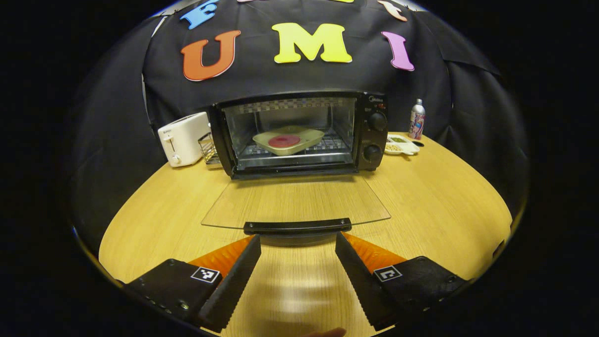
1. So how far away from us is the spot at 399,145 in this picture?
40.6 cm
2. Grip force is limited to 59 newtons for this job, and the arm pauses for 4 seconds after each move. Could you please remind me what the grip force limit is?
59 newtons
3. From the camera's viewpoint, is the spot at 289,140 closer in than the upright metal bottle at 417,119?
yes
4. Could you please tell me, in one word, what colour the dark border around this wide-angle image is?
Black
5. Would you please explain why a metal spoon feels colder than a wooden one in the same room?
Metal conducts heat away from your hand faster than wood does.
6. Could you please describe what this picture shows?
A gripper with orange and black fingers faces an open toaster oven holding a pale dish with something red on it, on a wooden table in front of a black curtain with colourful letters.
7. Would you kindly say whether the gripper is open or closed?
It is open
